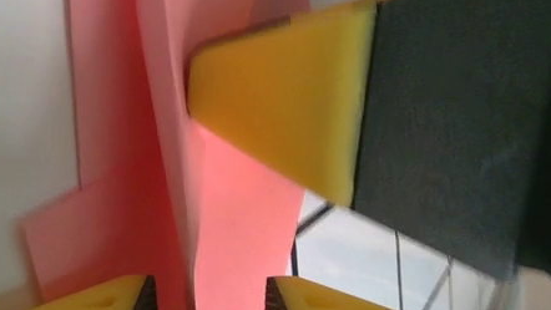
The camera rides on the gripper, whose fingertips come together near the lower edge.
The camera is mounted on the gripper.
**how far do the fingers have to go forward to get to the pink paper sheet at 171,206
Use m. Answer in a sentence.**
The forward distance from the fingertips along the gripper's pointing direction to the pink paper sheet at 171,206 is 0.023 metres.

